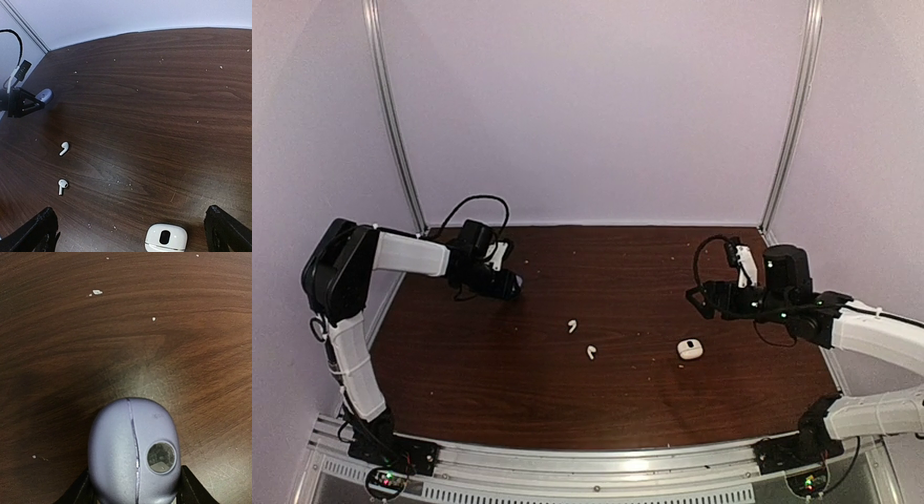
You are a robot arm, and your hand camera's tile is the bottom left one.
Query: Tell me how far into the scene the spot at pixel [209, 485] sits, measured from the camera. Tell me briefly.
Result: About 11.9 cm from the camera.
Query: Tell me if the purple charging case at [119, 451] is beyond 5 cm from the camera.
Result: yes
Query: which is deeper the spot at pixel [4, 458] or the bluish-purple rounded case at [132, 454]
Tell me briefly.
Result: The spot at pixel [4, 458], it's more distant.
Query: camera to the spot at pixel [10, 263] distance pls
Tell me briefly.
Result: Close to 14.0 cm.
